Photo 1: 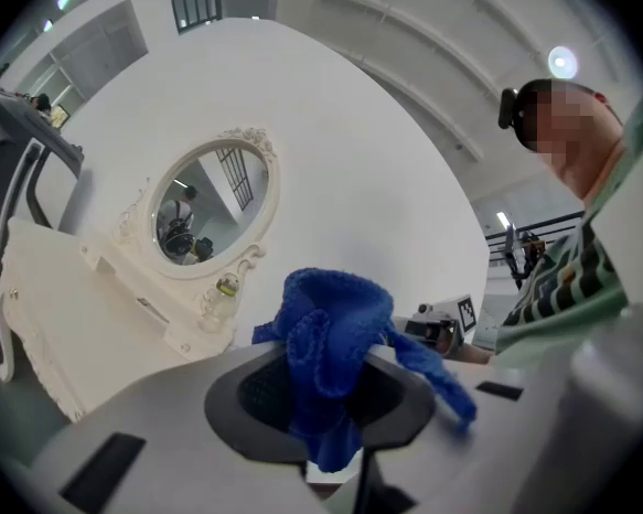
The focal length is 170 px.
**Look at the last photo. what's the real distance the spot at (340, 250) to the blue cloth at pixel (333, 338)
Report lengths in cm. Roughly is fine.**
60 cm.

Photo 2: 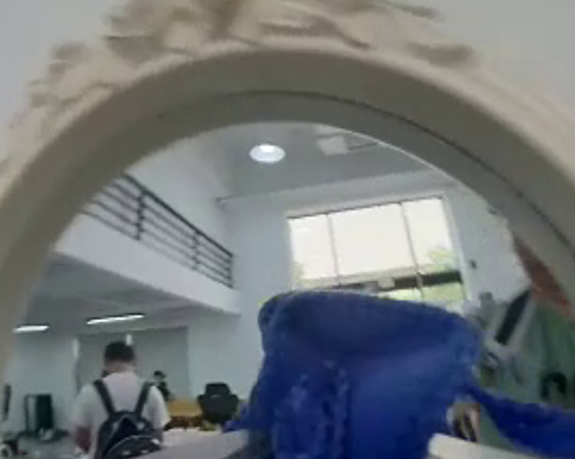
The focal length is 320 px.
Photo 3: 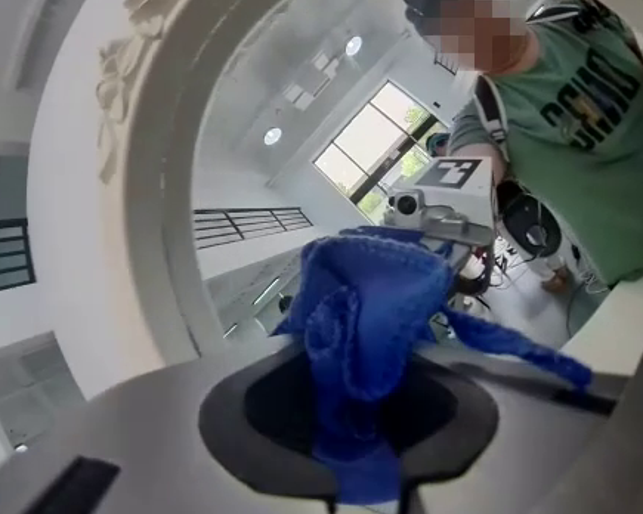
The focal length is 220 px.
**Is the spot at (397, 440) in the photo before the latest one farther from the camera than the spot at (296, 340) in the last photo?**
No.

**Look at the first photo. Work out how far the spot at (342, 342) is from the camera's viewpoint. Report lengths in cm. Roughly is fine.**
8 cm.

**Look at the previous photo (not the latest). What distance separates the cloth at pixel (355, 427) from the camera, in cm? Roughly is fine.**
8 cm.

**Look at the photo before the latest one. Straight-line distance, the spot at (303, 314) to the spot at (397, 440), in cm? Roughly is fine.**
4 cm.

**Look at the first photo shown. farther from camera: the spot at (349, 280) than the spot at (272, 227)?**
No.

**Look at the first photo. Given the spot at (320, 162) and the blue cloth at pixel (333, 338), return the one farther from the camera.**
The spot at (320, 162).

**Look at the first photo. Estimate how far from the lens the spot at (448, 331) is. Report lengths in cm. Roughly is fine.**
27 cm.

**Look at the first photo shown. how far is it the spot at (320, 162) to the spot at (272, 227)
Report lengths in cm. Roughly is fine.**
39 cm.

